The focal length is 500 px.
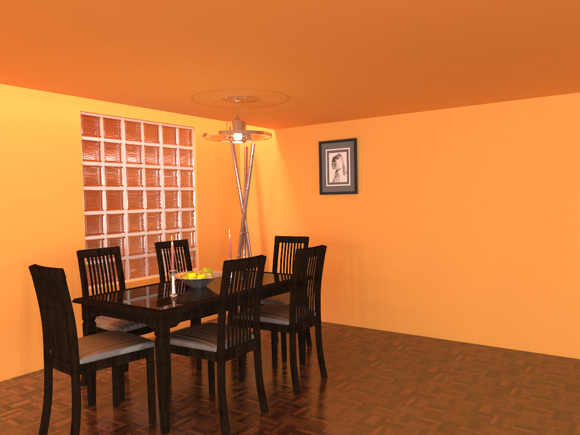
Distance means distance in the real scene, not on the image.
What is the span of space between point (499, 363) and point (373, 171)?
1682 millimetres

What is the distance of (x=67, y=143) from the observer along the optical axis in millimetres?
3409

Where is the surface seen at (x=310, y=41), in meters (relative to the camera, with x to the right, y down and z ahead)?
(0.08, -0.72, 2.04)

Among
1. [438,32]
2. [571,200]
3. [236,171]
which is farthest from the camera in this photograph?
[236,171]

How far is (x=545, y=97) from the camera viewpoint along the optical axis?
10.8ft

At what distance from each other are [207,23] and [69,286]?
2329 millimetres

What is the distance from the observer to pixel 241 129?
2965 mm

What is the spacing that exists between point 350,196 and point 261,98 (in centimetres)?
135

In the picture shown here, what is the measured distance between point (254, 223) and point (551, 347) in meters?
2.66

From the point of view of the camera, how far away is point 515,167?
11.2 ft

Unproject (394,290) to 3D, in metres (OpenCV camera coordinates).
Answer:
(0.83, 0.58, 3.98)

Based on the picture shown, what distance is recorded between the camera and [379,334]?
12.9 ft

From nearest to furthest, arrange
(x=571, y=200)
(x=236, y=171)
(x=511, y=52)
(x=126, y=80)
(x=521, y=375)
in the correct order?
(x=511, y=52), (x=126, y=80), (x=521, y=375), (x=571, y=200), (x=236, y=171)

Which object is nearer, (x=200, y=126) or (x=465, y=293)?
(x=465, y=293)

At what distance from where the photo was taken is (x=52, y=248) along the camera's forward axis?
3325 millimetres

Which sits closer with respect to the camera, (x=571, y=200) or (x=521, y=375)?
(x=521, y=375)

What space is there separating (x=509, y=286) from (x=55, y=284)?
2.86m

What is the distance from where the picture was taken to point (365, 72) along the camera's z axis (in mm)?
2565

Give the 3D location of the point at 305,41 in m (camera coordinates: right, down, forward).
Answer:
(0.06, -0.72, 2.04)

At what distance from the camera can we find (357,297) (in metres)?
4.18

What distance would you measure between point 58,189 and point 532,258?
322 centimetres

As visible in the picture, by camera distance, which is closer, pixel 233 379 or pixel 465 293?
pixel 233 379

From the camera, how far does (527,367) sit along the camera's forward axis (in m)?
3.12
